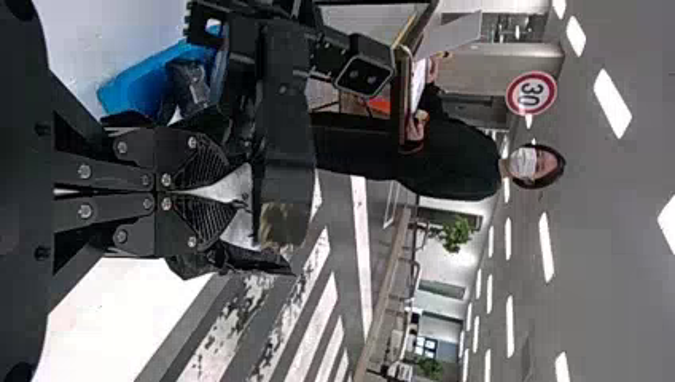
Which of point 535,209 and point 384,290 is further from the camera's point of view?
point 384,290

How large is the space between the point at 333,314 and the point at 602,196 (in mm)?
3293

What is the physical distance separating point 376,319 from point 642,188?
211.40 inches

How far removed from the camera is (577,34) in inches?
188.54

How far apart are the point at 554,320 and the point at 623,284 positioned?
175.6cm

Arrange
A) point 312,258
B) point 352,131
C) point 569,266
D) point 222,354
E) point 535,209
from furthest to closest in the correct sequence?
point 535,209 → point 569,266 → point 312,258 → point 222,354 → point 352,131

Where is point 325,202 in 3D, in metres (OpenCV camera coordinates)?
(-0.172, 0.135, 3.435)

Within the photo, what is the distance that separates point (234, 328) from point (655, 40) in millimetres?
4134

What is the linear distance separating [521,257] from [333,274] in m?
4.24

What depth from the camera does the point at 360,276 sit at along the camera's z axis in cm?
539.5

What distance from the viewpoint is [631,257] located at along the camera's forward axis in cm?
300.6

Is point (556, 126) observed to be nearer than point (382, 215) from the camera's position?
Yes

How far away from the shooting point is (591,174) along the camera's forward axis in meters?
3.96

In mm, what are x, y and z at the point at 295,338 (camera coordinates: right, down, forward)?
(-443, 1388, 3209)

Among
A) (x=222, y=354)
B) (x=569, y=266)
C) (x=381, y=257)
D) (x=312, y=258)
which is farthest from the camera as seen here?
(x=381, y=257)

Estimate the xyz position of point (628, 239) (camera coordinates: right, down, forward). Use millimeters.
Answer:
(2558, 451, 3074)

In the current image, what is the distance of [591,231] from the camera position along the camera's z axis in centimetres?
380.2

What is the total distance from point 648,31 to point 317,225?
350.4cm

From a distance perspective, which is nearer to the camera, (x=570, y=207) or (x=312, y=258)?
(x=312, y=258)

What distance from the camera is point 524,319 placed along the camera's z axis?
5832 millimetres

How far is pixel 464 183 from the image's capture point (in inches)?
61.82

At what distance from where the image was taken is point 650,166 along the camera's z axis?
9.401 feet

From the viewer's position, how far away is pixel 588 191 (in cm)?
400.1
